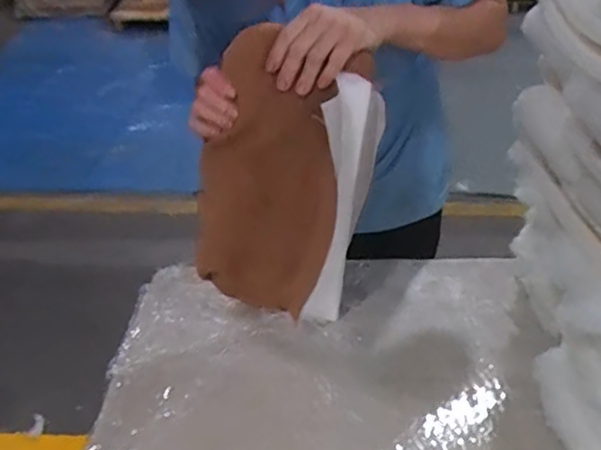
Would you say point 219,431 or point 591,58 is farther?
point 219,431

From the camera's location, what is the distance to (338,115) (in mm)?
734

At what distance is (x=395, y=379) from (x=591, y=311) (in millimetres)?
303

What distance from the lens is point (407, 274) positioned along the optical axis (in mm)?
1065

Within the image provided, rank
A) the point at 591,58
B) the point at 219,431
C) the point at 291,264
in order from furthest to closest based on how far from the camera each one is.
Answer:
1. the point at 291,264
2. the point at 219,431
3. the point at 591,58

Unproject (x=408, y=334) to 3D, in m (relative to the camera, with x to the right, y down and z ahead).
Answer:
(0.167, 0.169, 0.945)

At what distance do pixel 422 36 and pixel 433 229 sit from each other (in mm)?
464

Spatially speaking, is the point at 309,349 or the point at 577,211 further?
the point at 309,349

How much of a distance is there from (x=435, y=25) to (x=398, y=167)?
31.9 cm

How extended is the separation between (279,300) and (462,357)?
292 mm

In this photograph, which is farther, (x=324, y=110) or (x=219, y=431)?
(x=219, y=431)

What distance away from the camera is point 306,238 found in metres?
0.857

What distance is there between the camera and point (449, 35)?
2.650 feet

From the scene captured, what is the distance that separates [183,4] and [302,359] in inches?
23.61

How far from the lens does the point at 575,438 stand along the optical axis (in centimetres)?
71.5

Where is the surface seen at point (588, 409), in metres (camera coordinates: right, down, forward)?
(0.327, 0.210, 0.691)

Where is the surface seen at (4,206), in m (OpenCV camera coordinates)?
(-1.265, -0.079, 2.609)

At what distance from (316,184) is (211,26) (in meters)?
0.389

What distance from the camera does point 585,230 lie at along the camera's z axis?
2.290 feet

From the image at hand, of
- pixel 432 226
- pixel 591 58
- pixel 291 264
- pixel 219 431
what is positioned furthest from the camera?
pixel 432 226

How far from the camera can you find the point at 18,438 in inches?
68.19

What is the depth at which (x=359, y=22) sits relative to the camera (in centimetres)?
73.6

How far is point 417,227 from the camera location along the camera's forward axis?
1143 millimetres
